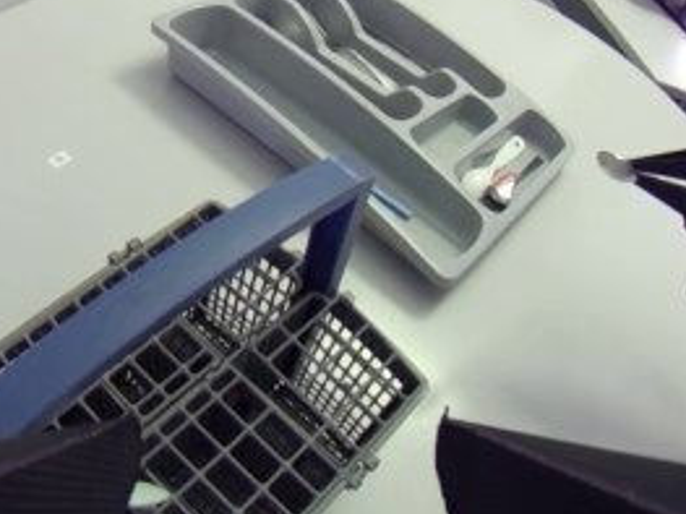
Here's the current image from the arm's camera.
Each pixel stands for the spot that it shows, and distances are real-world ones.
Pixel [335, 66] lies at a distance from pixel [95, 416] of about 0.46 m.
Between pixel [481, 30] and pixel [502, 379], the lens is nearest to pixel [502, 379].
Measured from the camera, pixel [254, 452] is 0.24 m away.
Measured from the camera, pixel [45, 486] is 0.07 m away.
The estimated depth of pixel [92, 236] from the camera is 0.41 m.
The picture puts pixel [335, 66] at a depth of 0.58 m.
